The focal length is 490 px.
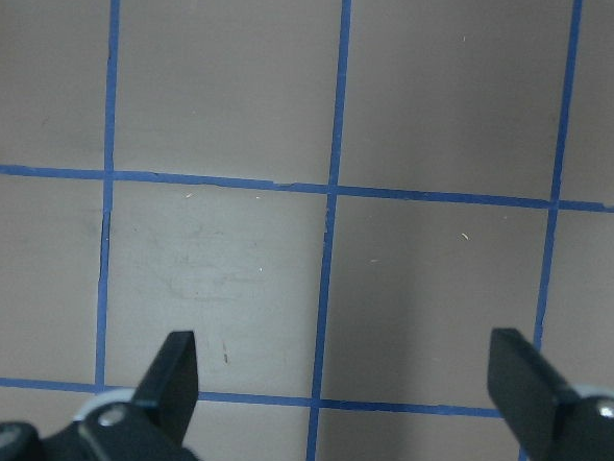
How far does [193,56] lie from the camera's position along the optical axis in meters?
0.509

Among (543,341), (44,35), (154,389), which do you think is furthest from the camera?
(543,341)

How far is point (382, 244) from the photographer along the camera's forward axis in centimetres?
53.0

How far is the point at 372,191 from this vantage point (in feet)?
1.719

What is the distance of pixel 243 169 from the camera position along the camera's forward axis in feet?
1.709

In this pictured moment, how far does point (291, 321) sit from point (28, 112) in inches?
14.12

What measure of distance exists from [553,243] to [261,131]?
0.339m

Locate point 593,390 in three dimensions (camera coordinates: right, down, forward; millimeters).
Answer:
(322, 180, 549)

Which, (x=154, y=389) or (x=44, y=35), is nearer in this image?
(x=154, y=389)

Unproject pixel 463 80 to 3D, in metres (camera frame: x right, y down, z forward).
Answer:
(0.165, -0.158, 0.513)

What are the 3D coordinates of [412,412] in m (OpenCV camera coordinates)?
(0.118, 0.204, 0.549)

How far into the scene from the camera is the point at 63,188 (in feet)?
1.709

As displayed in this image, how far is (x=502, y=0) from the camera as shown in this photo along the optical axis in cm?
50.5

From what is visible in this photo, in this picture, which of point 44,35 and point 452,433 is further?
point 452,433

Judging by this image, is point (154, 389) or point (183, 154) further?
point (183, 154)

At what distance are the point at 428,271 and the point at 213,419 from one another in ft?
0.954

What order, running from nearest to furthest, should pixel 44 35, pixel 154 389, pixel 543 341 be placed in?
pixel 154 389 → pixel 44 35 → pixel 543 341

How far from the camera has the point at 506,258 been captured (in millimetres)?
533

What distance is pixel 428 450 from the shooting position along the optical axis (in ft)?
1.817

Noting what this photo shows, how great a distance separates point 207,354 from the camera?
0.541m

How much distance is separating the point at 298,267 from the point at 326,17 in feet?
0.873

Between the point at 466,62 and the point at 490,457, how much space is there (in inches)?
17.28

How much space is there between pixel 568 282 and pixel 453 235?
13.8 centimetres
